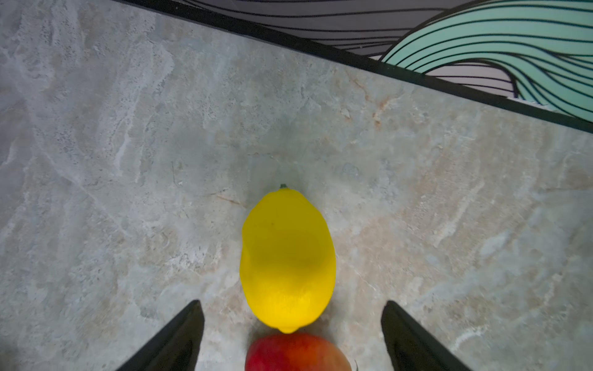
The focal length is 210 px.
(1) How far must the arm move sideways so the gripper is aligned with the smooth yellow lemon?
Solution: Left: 3 millimeters
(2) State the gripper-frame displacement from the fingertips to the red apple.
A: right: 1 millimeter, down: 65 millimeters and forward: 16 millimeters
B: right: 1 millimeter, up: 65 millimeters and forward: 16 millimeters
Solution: A
